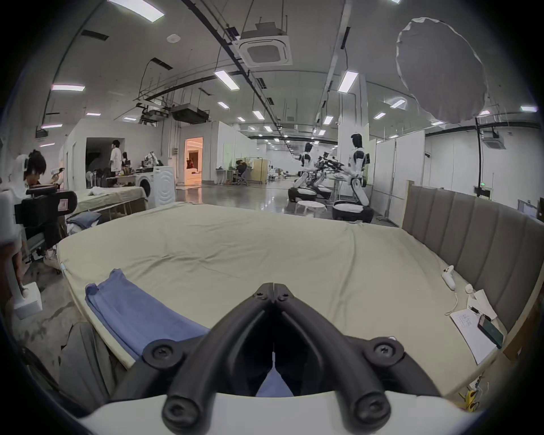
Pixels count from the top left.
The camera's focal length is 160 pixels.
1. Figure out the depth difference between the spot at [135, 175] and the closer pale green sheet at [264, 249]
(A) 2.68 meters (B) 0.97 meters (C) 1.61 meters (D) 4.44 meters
C
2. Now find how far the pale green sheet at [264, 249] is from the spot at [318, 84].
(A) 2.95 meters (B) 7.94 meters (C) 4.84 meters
B
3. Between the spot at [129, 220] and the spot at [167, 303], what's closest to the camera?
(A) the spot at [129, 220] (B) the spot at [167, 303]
B
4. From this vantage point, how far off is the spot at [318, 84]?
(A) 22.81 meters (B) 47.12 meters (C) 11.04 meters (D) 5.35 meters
D
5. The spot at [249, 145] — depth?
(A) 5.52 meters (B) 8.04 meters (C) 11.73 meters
B
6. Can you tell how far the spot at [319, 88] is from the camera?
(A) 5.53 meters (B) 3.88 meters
A
